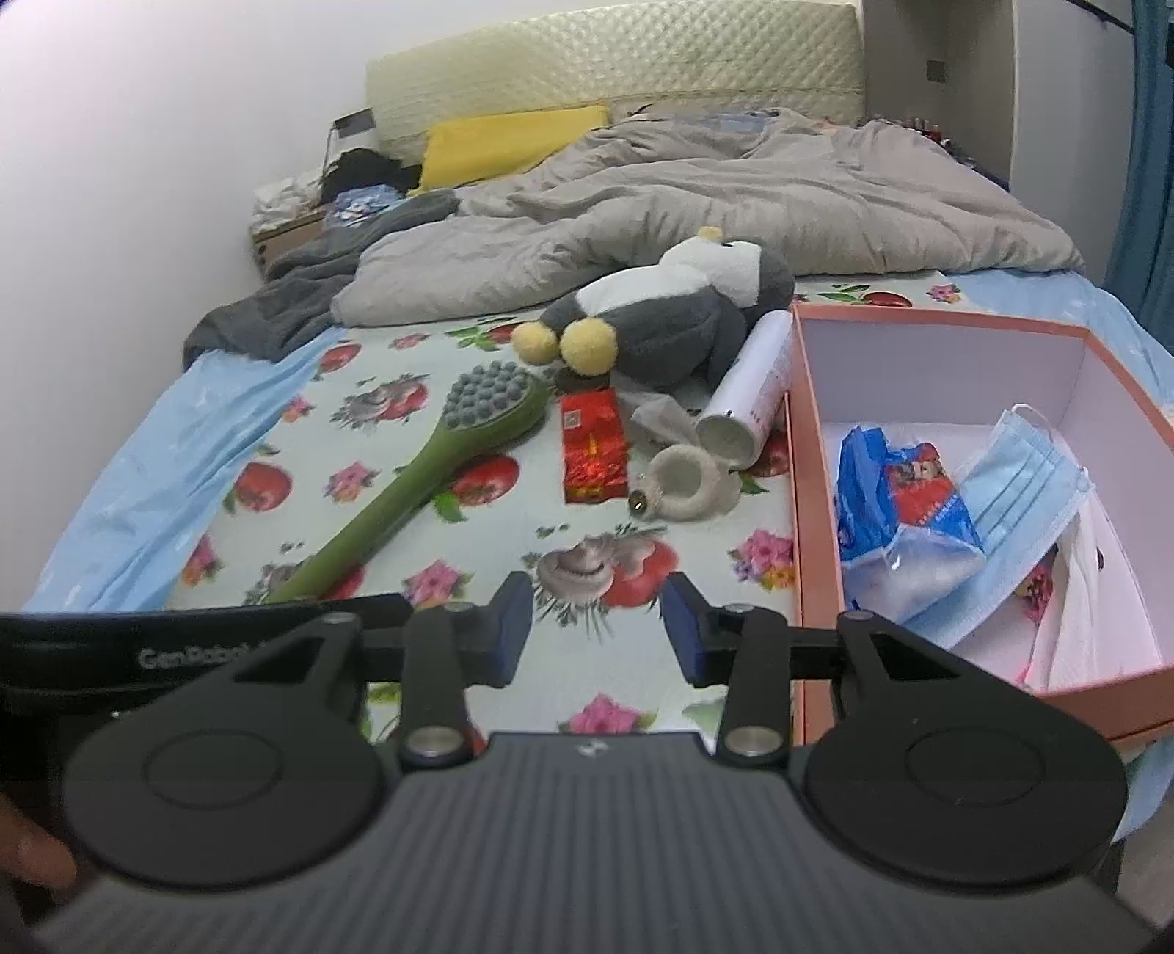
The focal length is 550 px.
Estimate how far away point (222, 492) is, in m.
0.527
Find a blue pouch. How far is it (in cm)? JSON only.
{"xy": [894, 514], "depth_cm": 29.7}
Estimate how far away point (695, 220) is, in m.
0.683
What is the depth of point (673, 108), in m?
1.627
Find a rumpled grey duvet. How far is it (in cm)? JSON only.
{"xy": [734, 183], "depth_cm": 76.6}
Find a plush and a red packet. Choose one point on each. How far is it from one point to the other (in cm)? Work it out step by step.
Plush: at (660, 315), depth ≈ 46.5 cm
Red packet: at (593, 452), depth ≈ 46.6 cm
Difference across the image ≈ 13.4 cm
Depth difference = 46.6 - 46.5 = 0.1 cm
Straight-line distance = √(difference across the image² + depth difference²) = √(13.4² + 0.1²) = 13.4 cm
